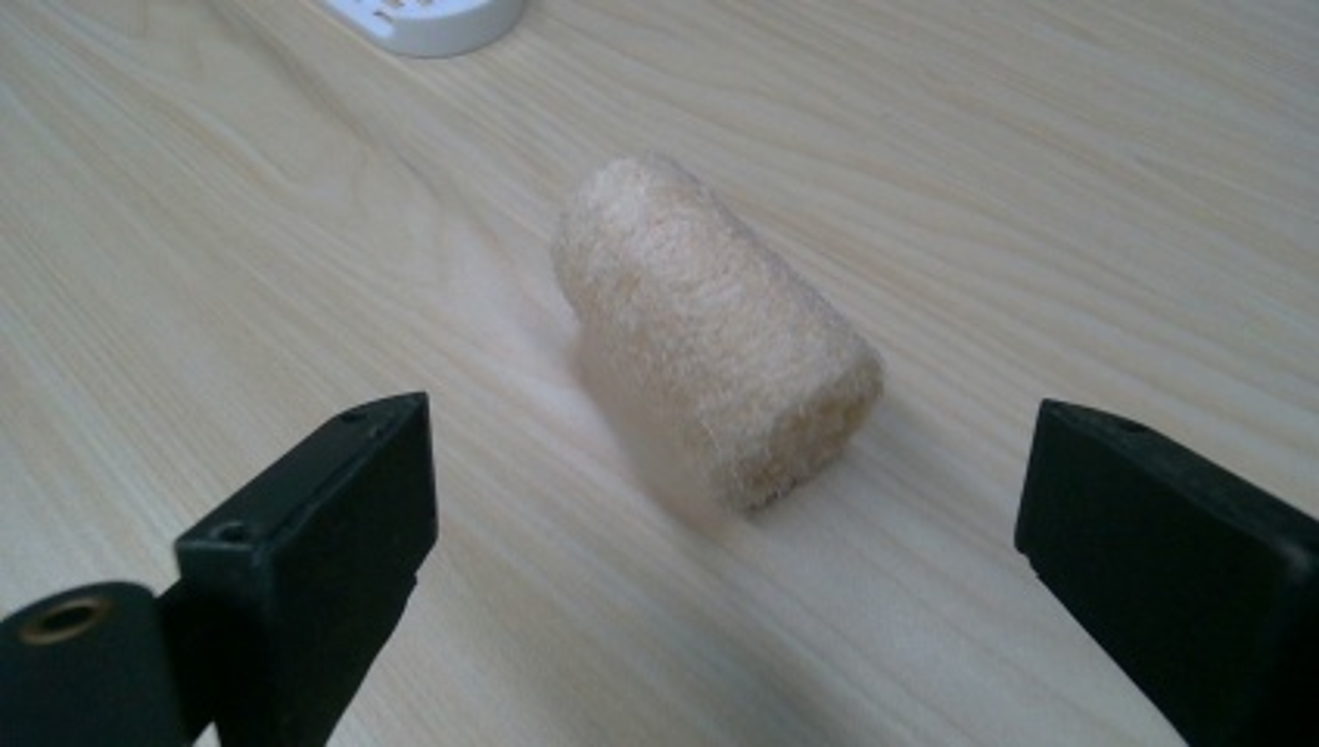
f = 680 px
Question: With the gripper opened to 0.76 in, will the loofah roll at [720, 340] fit between the fingers?
Answer: no

Question: Need the loofah roll at [720, 340]'s length. [inches]
Answer: 4 in

Question: Find the distance between the loofah roll at [720, 340] and the camera. [inches]
Answer: 6 in

